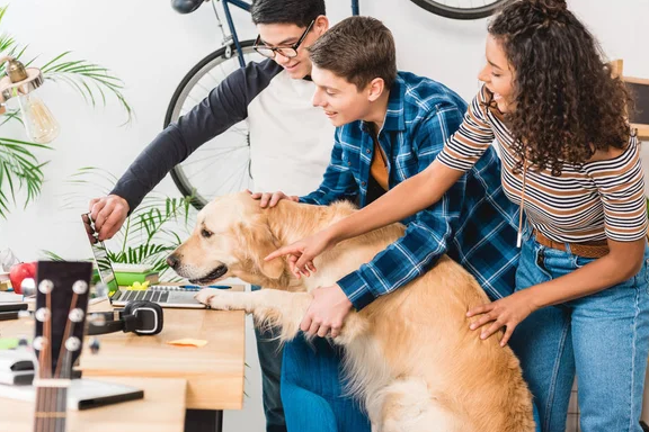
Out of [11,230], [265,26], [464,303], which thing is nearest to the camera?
[464,303]

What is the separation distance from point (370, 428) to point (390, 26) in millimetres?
2121

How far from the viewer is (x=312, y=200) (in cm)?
217

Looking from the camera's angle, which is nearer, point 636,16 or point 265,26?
point 265,26

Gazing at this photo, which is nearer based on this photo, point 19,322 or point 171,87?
point 19,322

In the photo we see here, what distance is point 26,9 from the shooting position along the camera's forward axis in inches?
128

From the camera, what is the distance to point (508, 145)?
160 centimetres

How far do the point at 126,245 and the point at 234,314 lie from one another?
1.75m

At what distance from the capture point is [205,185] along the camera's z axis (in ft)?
11.4

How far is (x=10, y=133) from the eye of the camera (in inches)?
128

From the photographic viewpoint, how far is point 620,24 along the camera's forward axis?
3.47 metres

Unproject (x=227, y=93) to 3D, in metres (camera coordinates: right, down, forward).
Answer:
(-0.34, -0.43, 2.59)

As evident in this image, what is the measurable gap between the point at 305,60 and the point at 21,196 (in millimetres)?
1733

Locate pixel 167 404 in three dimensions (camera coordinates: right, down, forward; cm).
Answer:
(-23, 27, 106)

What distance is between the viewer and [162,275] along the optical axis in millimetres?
3192

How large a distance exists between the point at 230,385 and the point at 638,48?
2991 mm

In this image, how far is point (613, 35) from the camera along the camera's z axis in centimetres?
347

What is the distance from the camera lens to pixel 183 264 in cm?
205

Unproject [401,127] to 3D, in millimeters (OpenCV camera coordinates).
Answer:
(196, -225, 1860)

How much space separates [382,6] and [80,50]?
1386 millimetres

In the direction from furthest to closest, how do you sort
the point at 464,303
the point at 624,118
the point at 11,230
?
the point at 11,230 → the point at 464,303 → the point at 624,118

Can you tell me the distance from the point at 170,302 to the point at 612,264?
1.05 meters

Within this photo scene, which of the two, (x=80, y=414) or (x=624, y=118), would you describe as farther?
(x=624, y=118)
